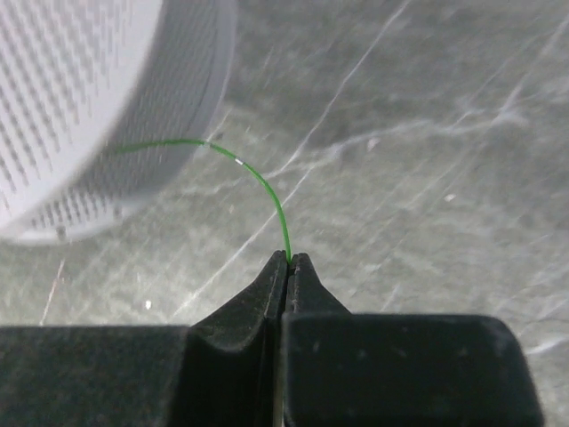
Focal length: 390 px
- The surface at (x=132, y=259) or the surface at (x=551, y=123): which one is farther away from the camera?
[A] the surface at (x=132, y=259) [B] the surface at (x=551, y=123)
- [A] the surface at (x=132, y=259)
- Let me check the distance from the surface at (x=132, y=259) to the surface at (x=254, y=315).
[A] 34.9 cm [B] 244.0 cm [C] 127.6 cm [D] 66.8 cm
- [A] 34.9 cm
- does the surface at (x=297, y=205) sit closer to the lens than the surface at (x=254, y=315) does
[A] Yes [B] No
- [B] No
